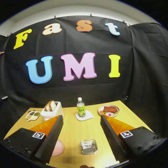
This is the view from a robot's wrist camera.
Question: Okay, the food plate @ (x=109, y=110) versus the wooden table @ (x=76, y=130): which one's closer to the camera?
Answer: the wooden table

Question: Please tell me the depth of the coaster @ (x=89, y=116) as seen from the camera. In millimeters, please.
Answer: 596 mm

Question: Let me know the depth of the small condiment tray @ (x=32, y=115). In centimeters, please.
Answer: 61 cm

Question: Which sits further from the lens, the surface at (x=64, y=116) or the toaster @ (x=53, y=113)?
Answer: the surface at (x=64, y=116)

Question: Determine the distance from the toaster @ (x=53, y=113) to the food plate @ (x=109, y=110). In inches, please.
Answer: 18 in

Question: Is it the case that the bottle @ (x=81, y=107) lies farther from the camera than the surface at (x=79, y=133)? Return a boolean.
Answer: true

